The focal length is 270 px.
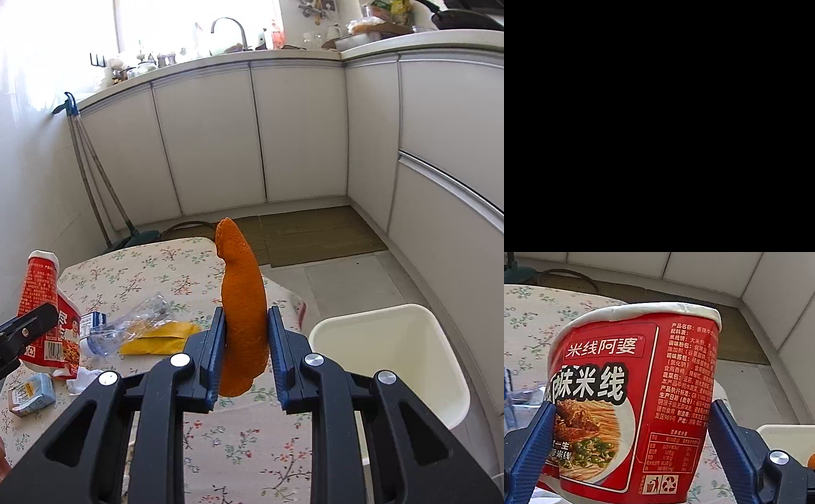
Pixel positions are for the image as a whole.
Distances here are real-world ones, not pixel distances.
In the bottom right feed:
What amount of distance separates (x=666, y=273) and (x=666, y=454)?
41.63 inches

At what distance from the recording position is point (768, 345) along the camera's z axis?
1053mm

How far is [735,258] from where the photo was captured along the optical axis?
1.03 m

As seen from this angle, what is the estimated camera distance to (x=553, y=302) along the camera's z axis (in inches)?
17.70

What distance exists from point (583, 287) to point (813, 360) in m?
0.90

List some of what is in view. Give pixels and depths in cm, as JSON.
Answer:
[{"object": "noodle cup", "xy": [634, 402], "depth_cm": 9.9}]

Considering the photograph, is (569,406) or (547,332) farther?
(547,332)

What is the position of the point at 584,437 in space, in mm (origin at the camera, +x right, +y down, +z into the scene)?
(-28, 24, 100)

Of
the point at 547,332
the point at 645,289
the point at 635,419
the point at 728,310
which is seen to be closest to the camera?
the point at 635,419

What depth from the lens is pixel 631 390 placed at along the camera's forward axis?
0.10m

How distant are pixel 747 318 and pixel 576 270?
809mm

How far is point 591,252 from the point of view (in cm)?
92.5

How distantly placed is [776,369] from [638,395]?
1015 millimetres

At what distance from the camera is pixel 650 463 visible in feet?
0.32

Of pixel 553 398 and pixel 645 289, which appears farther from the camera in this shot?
pixel 645 289

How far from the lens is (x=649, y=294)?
1.10 m

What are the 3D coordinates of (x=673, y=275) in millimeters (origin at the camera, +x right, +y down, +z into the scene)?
(65, -427, 1064)

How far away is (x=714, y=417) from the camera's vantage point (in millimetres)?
108
